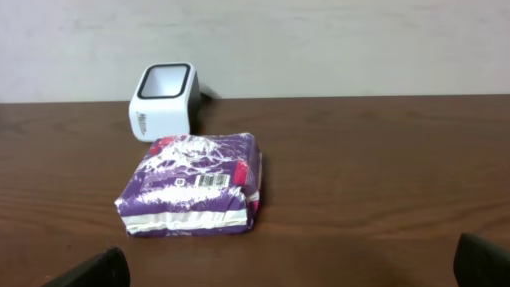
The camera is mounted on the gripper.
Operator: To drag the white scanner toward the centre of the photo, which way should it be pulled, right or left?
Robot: right
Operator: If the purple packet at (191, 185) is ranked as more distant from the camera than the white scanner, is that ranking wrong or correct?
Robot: wrong
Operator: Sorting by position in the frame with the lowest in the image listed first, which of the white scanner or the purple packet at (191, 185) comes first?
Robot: the purple packet
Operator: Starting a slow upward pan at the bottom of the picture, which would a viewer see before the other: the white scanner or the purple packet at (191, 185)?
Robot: the purple packet
